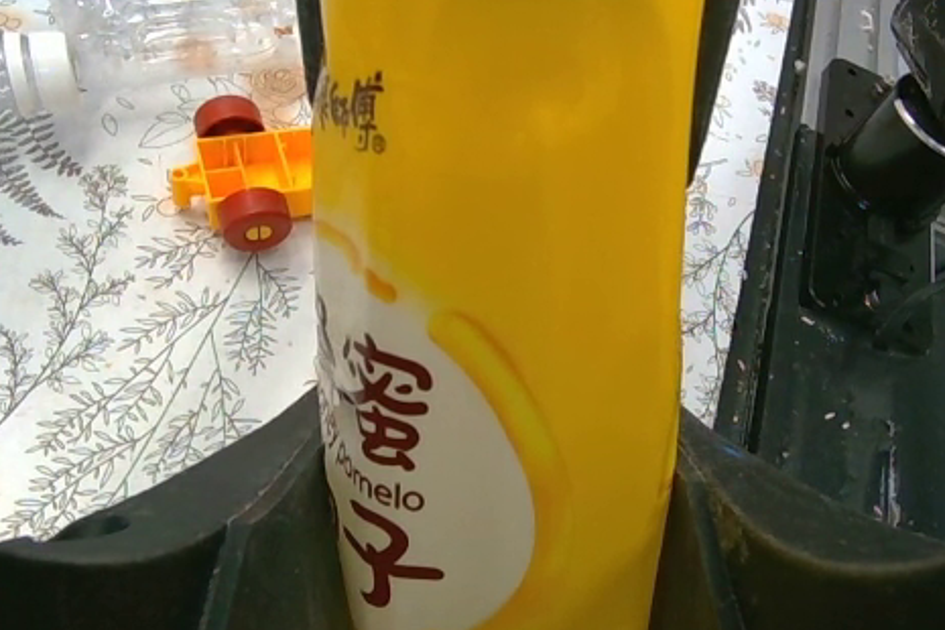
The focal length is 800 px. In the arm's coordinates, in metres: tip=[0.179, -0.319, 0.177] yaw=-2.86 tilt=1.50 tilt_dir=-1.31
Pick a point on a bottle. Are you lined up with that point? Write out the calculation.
Bottle: pixel (507, 96)
Spot straight below the gripper: (499, 382)
Gap right in the image: about -0.022 m
Gap up in the image: about -0.018 m (measured in the arm's xy plane; from this camera angle, the point appears above the landing spot)
Image right, in the arm's axes = (cos(yaw), sin(yaw)) = (cos(-2.86), sin(-2.86)) = (-0.961, -0.278)
Image up, in the arm's axes = (-sin(yaw), cos(yaw)) = (0.278, -0.961)
Move = gap right * image right + gap up * image up = -0.022 * (-0.961, -0.278) + (-0.018) * (0.278, -0.961) = (0.016, 0.023) m
New position = tip + move = (0.179, -0.319) + (0.016, 0.023) = (0.195, -0.296) m
Length of the move = sqrt(0.016^2 + 0.023^2) = 0.028 m
Lined up (within 0.02 m)? 0.028 >= 0.02, so no
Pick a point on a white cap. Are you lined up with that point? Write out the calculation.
White cap: pixel (37, 59)
Spot straight below the gripper: (499, 382)
Gap right in the image: about -0.152 m
Gap up in the image: about 0.163 m
Image right, in the arm's axes = (cos(yaw), sin(yaw)) = (cos(-2.86), sin(-2.86)) = (-0.961, -0.278)
Image up, in the arm's axes = (-sin(yaw), cos(yaw)) = (0.278, -0.961)
Move = gap right * image right + gap up * image up = -0.152 * (-0.961, -0.278) + 0.163 * (0.278, -0.961) = (0.191, -0.114) m
New position = tip + move = (0.179, -0.319) + (0.191, -0.114) = (0.370, -0.433) m
Length of the move = sqrt(0.191^2 + (-0.114)^2) = 0.222 m
Lined up (within 0.02 m)? 0.222 >= 0.02, so no
